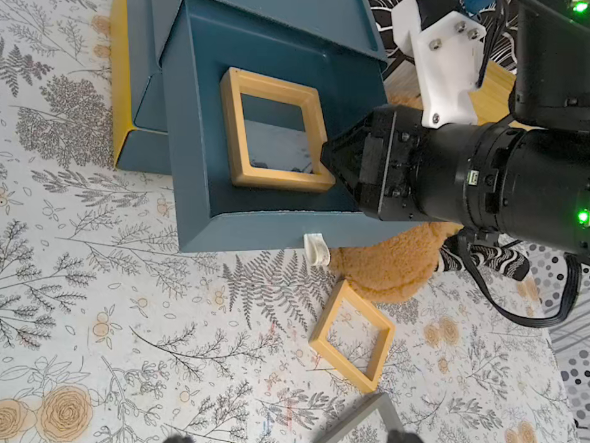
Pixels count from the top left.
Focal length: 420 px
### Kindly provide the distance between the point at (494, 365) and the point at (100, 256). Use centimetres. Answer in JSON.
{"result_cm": 59}

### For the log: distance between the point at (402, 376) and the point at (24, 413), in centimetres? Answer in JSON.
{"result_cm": 42}

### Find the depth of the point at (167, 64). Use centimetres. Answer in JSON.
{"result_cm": 30}

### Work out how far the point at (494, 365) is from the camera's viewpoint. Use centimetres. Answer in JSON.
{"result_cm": 66}

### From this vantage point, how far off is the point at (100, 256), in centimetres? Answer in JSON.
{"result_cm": 39}

